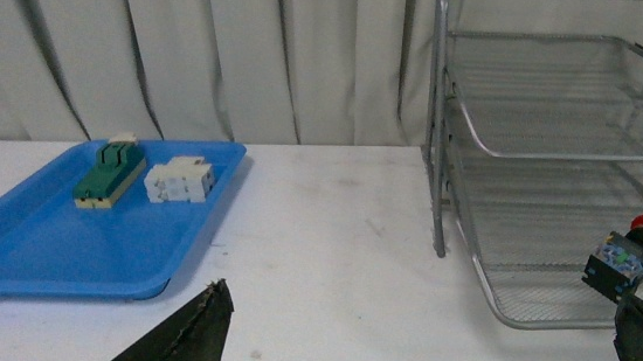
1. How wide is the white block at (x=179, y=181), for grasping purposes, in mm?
About 85 mm
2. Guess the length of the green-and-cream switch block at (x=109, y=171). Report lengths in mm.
About 117 mm
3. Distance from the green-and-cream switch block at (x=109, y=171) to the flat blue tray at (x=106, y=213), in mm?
About 69 mm
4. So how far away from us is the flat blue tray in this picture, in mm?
About 588 mm
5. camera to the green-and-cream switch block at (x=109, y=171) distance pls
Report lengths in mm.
About 625 mm
